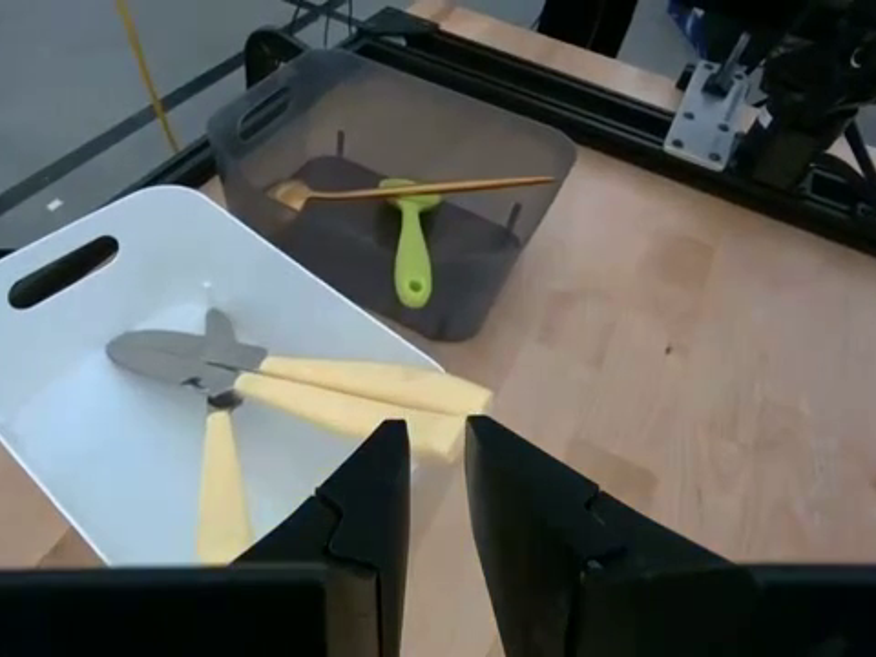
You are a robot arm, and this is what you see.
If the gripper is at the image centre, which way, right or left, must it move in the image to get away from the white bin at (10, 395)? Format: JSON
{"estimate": "right"}
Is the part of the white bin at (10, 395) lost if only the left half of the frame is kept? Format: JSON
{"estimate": "no"}
